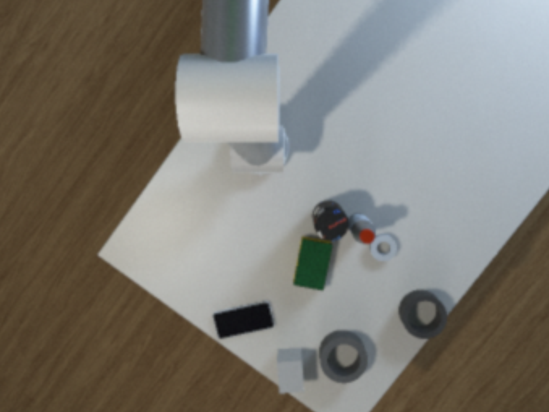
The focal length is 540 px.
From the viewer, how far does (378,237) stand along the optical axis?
1258mm

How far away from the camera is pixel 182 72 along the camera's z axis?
56.2 centimetres

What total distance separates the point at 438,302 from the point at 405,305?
0.240ft

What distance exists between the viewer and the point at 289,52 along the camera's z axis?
4.017 ft

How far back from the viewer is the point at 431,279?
1287 millimetres

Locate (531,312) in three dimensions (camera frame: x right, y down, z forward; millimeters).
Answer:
(924, 380, 1961)

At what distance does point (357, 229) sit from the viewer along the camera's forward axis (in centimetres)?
114.7

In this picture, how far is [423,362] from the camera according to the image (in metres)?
1.998

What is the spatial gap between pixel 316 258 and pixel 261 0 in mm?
758

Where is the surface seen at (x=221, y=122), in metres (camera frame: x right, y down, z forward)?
(-0.056, -0.088, 0.570)

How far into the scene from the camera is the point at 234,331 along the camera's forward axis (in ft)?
4.297

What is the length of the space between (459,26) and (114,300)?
4.855ft

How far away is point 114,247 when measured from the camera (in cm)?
129.8

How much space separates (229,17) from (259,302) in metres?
0.847
